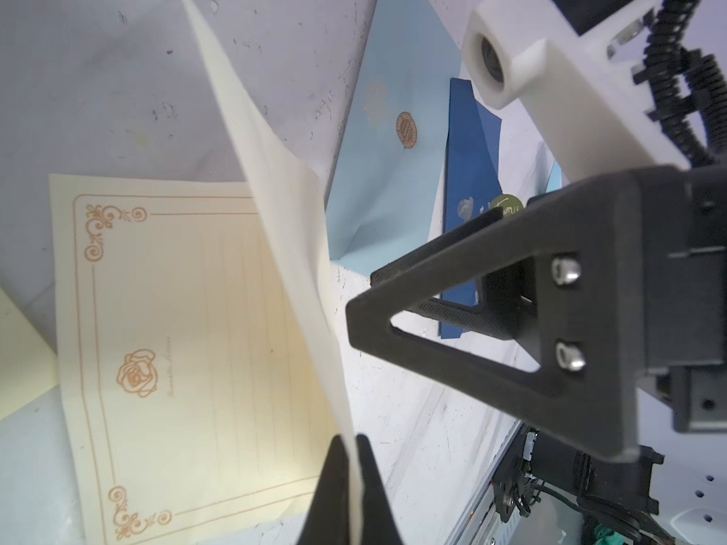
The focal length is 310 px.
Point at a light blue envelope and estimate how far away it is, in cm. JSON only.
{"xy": [380, 206], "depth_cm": 23.1}
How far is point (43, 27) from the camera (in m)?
0.11
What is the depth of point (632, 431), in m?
0.07
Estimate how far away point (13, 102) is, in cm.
10.8
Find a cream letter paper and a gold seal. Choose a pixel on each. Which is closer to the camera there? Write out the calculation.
Cream letter paper: at (203, 425), depth: about 15.5 cm
Gold seal: at (408, 134), depth: about 24.9 cm
Comparison: 15.5 < 24.9
Closer: cream letter paper
